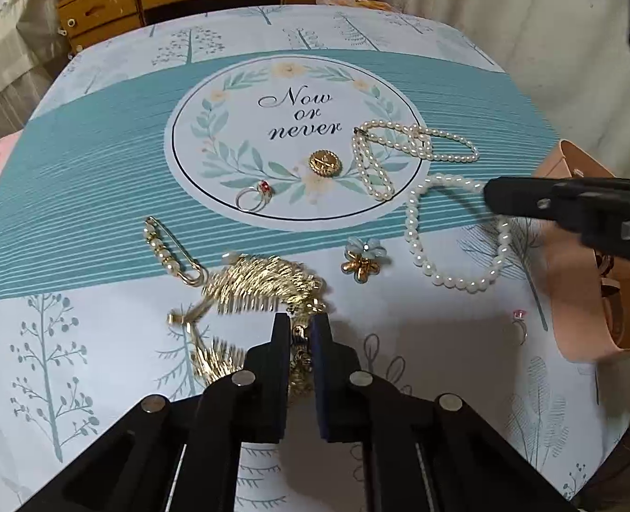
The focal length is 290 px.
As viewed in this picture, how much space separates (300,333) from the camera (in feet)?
0.430

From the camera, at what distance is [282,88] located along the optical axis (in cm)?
21.3

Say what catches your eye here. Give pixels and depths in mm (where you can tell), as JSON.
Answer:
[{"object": "pearl safety pin", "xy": [174, 251], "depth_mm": 146}, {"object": "blue flower brooch", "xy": [363, 258], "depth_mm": 153}, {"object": "long pearl strand", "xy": [420, 151]}, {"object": "red-stone ring", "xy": [256, 196]}, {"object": "gold button brooch", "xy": [324, 162], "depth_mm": 176}, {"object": "gold fringe necklace", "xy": [259, 288]}]

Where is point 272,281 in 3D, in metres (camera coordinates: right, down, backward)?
(-0.021, 0.013, -0.142)

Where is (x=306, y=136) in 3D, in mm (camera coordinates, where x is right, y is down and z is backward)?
(-5, -83, -189)

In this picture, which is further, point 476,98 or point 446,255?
point 476,98

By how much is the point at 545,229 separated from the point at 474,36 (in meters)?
0.561

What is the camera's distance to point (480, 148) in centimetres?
20.9

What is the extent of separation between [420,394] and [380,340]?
0.036 m

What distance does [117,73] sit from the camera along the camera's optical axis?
223 millimetres

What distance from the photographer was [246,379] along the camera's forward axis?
0.078m

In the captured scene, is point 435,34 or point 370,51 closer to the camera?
point 370,51

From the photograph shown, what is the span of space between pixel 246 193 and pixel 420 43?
1.114ft

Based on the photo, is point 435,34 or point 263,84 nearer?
point 263,84

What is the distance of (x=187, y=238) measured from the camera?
0.150 m

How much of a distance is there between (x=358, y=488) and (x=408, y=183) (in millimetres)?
180

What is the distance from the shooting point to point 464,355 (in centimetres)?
13.7

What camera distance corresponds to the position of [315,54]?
0.809ft
